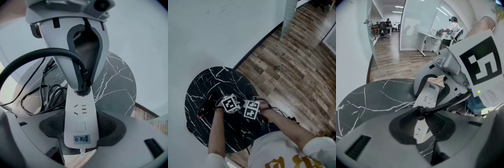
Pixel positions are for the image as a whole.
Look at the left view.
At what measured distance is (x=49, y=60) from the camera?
21.7cm

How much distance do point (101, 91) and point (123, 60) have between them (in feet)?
0.965

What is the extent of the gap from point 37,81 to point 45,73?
0.053m

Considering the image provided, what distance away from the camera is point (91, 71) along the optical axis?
7.3cm

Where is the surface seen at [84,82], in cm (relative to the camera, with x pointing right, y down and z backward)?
(0.0, -0.2, -7.6)

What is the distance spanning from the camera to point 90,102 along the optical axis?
92 mm

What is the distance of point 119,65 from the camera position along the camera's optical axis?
21.1 cm

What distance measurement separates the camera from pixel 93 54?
65 mm

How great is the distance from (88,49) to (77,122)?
11.8cm

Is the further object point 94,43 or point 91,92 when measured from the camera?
point 91,92

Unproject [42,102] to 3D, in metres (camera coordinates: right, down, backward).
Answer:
(-0.116, 0.052, -0.108)

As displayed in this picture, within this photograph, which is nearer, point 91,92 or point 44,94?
point 91,92

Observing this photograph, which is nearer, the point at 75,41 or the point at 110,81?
the point at 75,41

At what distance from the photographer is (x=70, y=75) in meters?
0.058

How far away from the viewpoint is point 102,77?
16.2 centimetres

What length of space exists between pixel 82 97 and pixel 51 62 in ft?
0.809

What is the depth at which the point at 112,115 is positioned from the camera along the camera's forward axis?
56 mm

